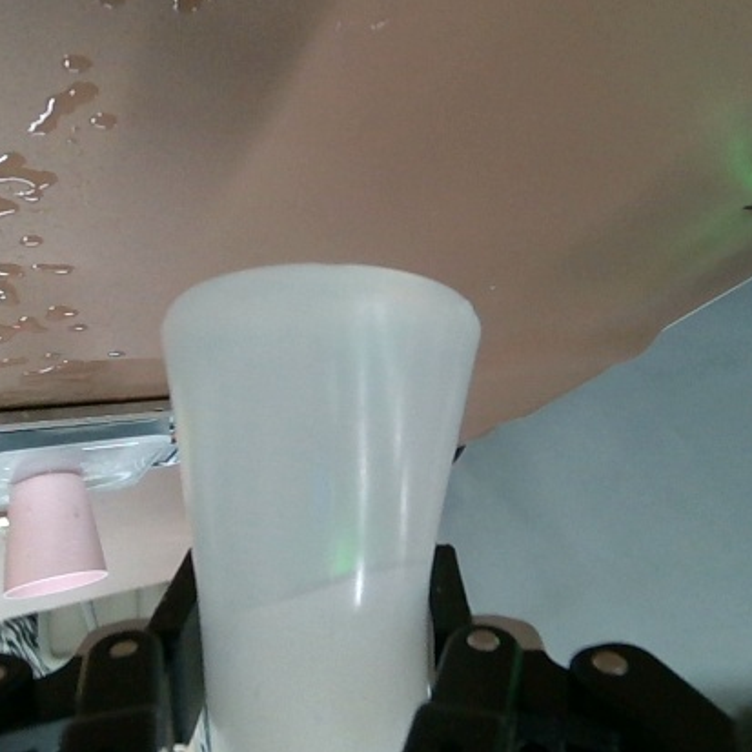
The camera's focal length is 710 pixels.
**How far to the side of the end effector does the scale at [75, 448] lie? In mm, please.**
left by 211

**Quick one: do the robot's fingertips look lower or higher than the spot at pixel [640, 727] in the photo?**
higher

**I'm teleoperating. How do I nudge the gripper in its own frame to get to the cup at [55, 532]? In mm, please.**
left by 225, down by 145 and forward by 359

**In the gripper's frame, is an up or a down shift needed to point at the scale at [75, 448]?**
down

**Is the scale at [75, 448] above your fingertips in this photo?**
yes

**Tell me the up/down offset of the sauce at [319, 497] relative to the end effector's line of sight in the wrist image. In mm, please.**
up by 34

